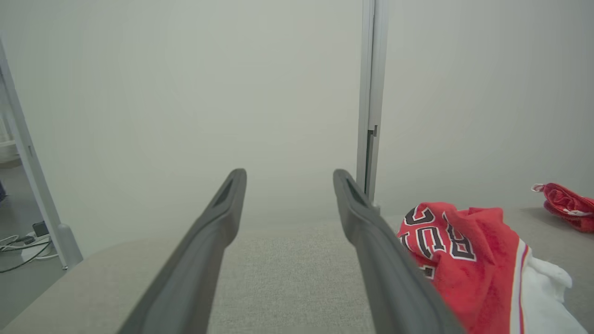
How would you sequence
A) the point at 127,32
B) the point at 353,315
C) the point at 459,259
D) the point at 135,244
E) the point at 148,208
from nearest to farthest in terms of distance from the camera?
the point at 459,259 → the point at 353,315 → the point at 135,244 → the point at 127,32 → the point at 148,208

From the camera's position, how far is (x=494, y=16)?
59.0 cm

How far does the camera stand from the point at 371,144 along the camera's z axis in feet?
2.274

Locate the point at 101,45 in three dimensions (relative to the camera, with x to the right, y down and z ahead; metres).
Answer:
(-0.501, -0.295, 0.558)

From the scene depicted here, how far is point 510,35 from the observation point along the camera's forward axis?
608 mm

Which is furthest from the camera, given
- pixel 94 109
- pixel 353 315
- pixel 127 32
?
pixel 94 109

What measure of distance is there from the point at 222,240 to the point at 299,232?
1.196 ft

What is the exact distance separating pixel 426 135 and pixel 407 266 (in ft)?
2.397

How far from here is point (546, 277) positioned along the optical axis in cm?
20.9

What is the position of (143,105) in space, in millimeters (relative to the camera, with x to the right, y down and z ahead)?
(-417, -152, 609)

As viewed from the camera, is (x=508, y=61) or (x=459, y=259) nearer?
(x=459, y=259)

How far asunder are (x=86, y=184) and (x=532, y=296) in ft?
3.210

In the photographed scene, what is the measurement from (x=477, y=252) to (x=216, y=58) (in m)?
0.643

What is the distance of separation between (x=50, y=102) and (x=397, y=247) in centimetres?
89.4

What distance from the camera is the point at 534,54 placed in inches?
24.69

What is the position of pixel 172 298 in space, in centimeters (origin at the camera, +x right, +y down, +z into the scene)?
(-2.9, 3.2, 5.2)

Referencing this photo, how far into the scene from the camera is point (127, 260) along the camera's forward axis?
0.375 m

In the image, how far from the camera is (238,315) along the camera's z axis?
258mm

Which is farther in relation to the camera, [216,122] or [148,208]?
[148,208]

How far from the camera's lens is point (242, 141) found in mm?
655

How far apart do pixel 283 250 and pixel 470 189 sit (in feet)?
2.359

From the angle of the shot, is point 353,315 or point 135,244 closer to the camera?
point 353,315

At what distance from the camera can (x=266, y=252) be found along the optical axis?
14.39 inches
